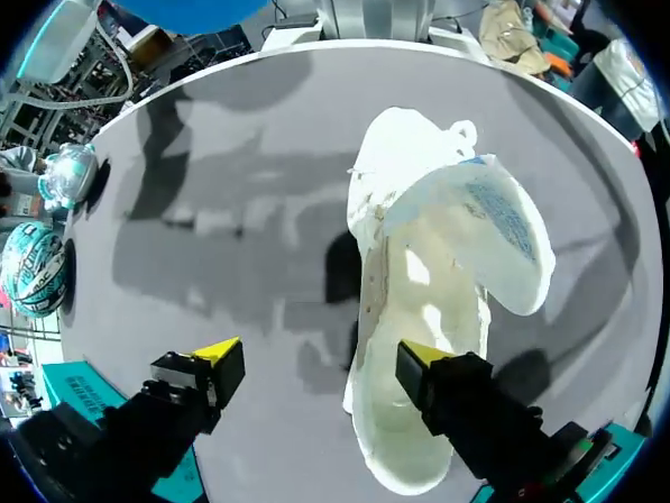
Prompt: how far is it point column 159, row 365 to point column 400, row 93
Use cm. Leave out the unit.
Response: 32.8

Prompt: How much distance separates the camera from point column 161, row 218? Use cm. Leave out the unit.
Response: 26.0

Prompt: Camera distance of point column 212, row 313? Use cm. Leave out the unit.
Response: 22.7

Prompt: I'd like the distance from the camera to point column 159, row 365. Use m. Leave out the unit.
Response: 0.057

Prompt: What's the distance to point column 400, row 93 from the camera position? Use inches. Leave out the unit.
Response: 9.5

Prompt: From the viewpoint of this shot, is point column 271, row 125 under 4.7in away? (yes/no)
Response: no

